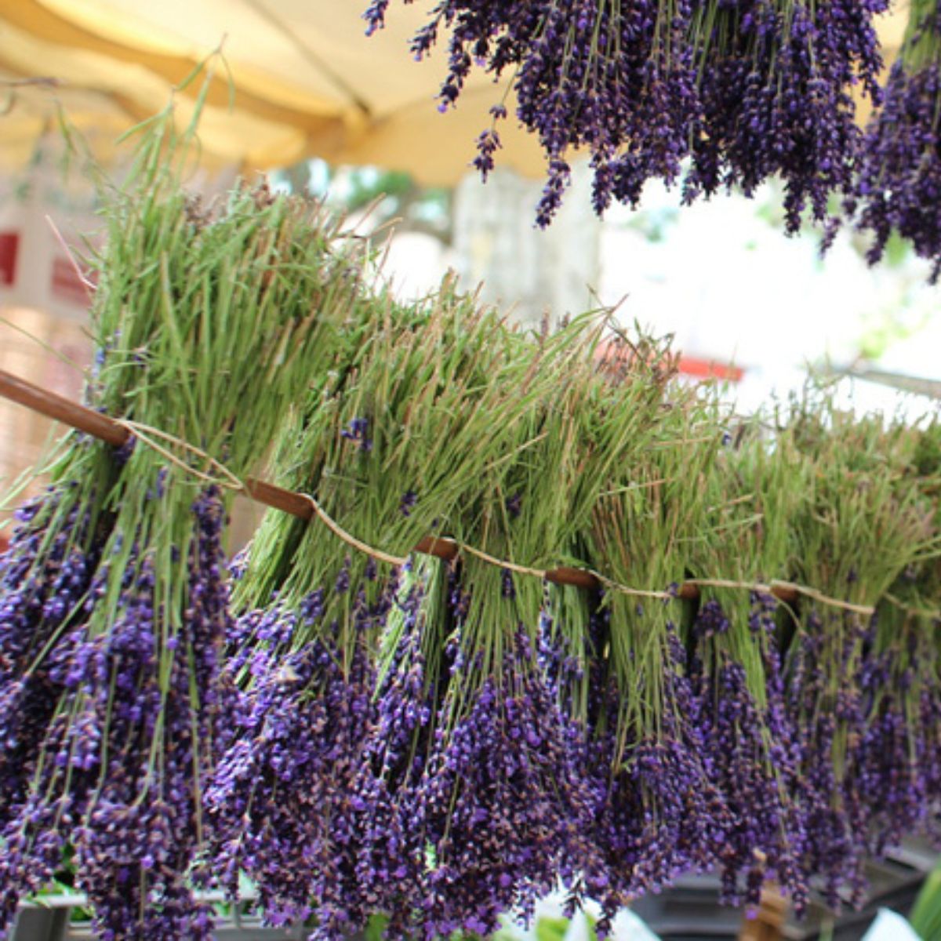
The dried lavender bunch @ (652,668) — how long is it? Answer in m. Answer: About 0.326 m
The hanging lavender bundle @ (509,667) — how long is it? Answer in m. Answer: About 0.365 m
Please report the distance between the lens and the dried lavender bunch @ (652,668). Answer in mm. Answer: About 1037 mm
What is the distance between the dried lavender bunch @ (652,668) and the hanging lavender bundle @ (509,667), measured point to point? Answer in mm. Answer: About 123 mm
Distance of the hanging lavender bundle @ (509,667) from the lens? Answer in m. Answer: About 0.961 m
